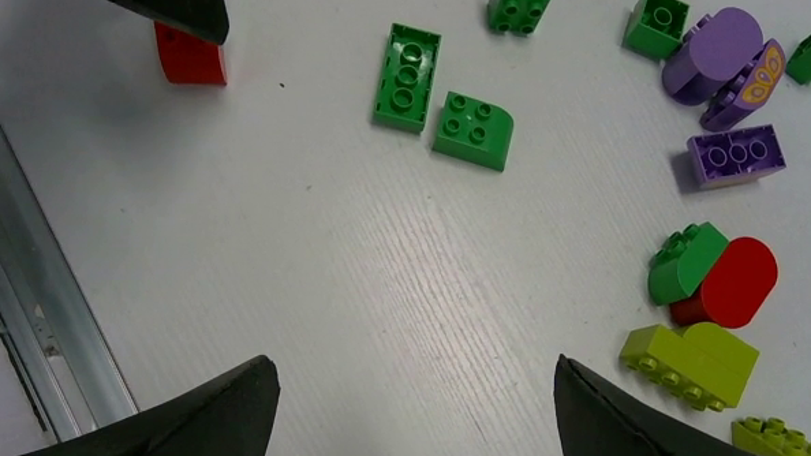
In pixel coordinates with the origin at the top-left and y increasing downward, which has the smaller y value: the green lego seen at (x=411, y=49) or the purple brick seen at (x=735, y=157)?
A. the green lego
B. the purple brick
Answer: A
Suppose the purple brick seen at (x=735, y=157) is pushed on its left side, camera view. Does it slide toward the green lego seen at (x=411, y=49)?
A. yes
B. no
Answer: B
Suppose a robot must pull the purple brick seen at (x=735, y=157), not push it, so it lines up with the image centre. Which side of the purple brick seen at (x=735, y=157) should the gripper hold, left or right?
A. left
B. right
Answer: A
